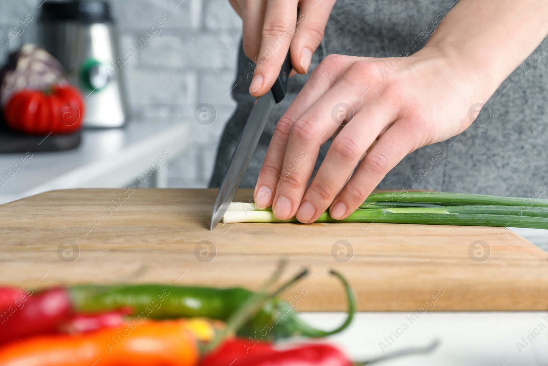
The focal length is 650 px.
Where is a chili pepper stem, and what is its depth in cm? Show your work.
Pixel: (252, 307)
Endpoints: (202, 352), (307, 270)
Size in pixels = sqrt((307 - 202)^2 + (352 - 270)^2) = 133 px
True size ≈ 6.0 cm
Depth = focal length * true size / size in pixels = 650 * 6.0 / 133 = 29.3 cm
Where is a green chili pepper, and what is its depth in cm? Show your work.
Pixel: (202, 305)
Endpoints: (68, 290), (351, 321)
Size in pixels = sqrt((351 - 68)^2 + (321 - 290)^2) = 285 px
True size ≈ 13.1 cm
Depth = focal length * true size / size in pixels = 650 * 13.1 / 285 = 29.9 cm
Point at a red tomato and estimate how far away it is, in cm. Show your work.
Pixel: (45, 110)
Endpoints: (4, 113), (83, 107)
Size in pixels = sqrt((83 - 4)^2 + (113 - 107)^2) = 79 px
True size ≈ 8.4 cm
Depth = focal length * true size / size in pixels = 650 * 8.4 / 79 = 69.1 cm
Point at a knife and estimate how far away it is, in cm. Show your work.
Pixel: (249, 141)
Endpoints: (209, 228), (288, 51)
Size in pixels = sqrt((288 - 209)^2 + (228 - 51)^2) = 194 px
True size ≈ 13.1 cm
Depth = focal length * true size / size in pixels = 650 * 13.1 / 194 = 43.9 cm
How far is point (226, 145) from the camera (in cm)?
60.9
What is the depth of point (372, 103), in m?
0.41
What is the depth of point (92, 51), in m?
0.82
